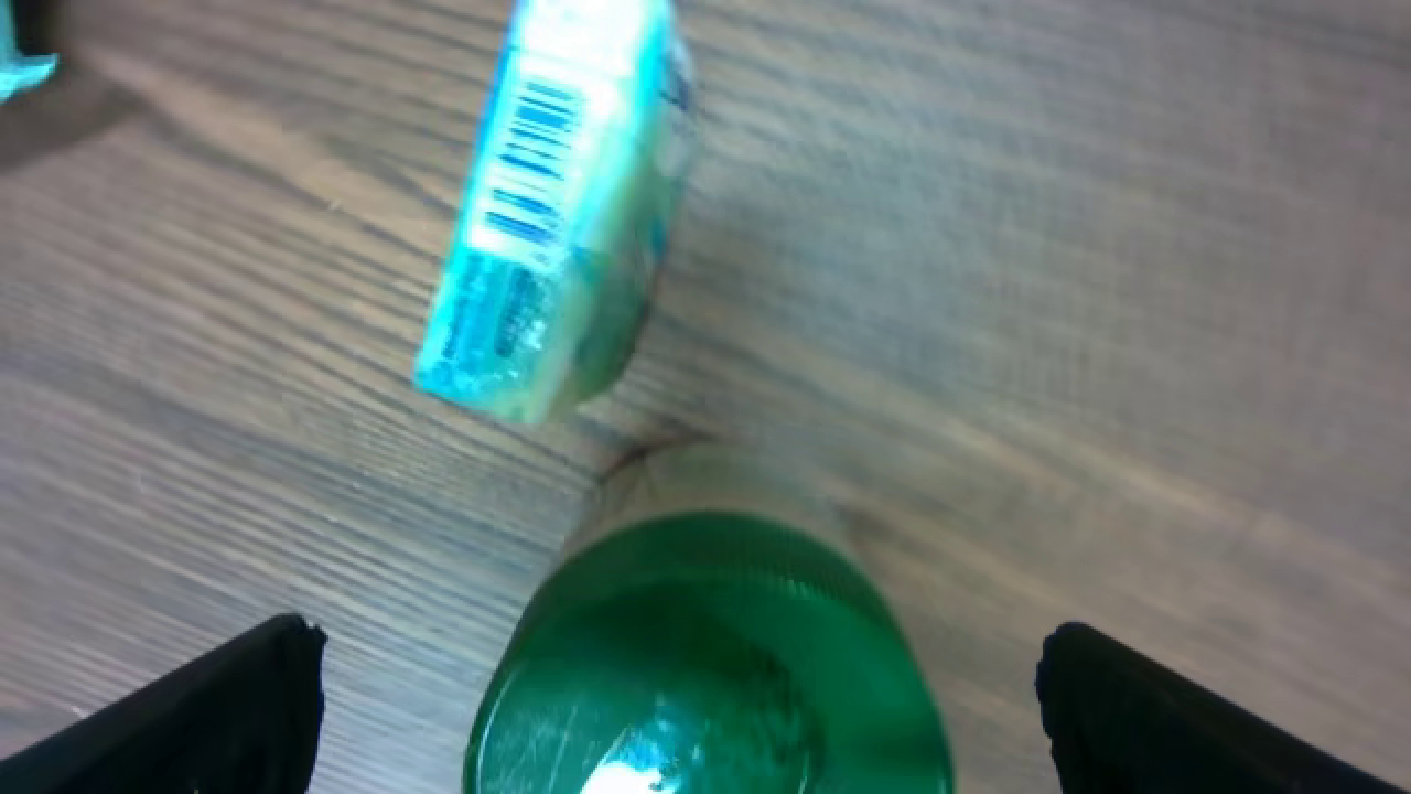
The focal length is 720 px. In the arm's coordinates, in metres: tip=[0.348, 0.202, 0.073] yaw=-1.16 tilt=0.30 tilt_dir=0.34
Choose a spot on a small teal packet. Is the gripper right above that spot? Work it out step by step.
Small teal packet: at (569, 199)
Where the gripper would land: (697, 655)
Gap right in the image ≈ -0.021 m
Gap up in the image ≈ 0.062 m
Image right, in the arm's axes = (cos(yaw), sin(yaw)) = (cos(-1.16), sin(-1.16)) = (0.399, -0.917)
Image up, in the arm's axes = (-sin(yaw), cos(yaw)) = (0.917, 0.399)
Move = gap right * image right + gap up * image up = -0.021 * (0.399, -0.917) + 0.062 * (0.917, 0.399) = (0.048, 0.044) m
New position = tip + move = (0.348, 0.202) + (0.048, 0.044) = (0.396, 0.246) m
Distance to move = sqrt(0.048^2 + 0.044^2) = 0.065 m
Lined up (within 0.02 m)? 0.065 >= 0.02, so no
